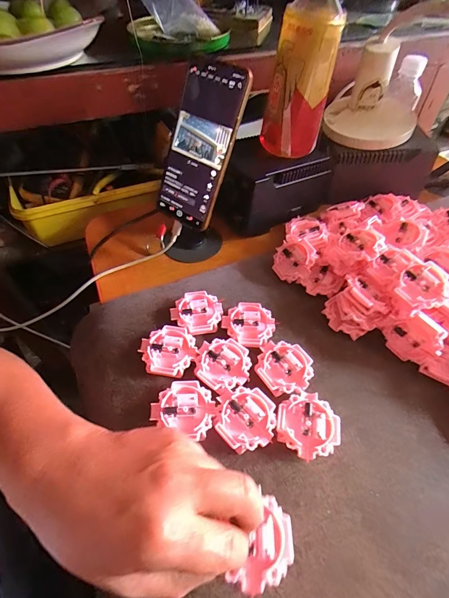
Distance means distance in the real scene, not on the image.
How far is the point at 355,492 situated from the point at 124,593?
0.179 m

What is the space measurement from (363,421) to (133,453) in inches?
8.23

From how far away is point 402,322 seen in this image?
0.313 meters

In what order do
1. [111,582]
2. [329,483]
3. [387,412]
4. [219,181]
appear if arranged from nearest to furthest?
[111,582] → [329,483] → [387,412] → [219,181]

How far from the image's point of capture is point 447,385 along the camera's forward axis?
12.16 inches

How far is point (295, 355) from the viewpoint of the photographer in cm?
31.0

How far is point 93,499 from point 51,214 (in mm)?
422

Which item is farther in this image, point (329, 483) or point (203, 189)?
point (203, 189)

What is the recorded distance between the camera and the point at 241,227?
1.405 feet

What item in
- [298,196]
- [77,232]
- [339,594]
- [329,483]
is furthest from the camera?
[77,232]

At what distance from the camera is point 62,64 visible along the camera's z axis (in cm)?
34.3

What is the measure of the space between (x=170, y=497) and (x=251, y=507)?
0.050 meters

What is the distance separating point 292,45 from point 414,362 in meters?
0.361

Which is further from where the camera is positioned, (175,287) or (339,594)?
(175,287)

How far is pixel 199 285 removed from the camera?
1.269 feet

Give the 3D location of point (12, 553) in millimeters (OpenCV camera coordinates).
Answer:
(-171, 206, 254)

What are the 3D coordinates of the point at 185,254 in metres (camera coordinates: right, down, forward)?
(-0.053, -0.060, 0.425)

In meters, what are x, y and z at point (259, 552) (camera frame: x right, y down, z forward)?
(0.022, 0.163, 0.201)

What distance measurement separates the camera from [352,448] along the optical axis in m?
0.272

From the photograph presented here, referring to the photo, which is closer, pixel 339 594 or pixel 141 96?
pixel 339 594

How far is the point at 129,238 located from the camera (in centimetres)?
42.4

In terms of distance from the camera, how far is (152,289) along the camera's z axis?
1.236 feet

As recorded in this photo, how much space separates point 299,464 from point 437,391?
0.160 m
